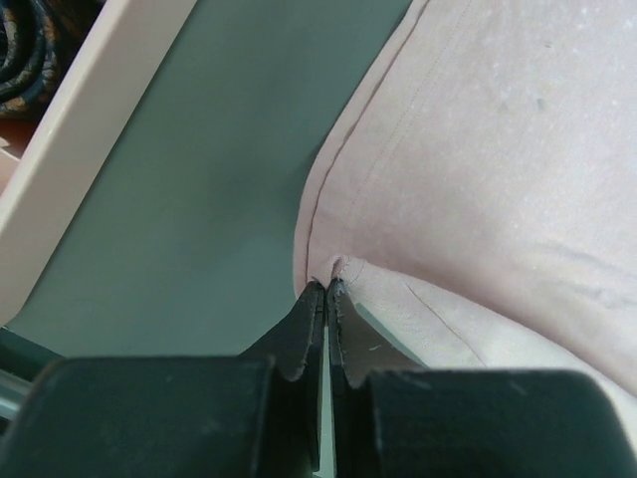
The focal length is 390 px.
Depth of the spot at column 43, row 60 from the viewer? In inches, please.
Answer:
5 in.
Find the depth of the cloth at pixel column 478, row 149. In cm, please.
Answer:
22 cm.
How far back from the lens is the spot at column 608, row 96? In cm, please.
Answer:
23 cm.
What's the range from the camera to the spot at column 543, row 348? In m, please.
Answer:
0.25 m.
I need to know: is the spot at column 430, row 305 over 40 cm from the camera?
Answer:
No.
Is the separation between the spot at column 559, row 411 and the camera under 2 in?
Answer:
Yes.
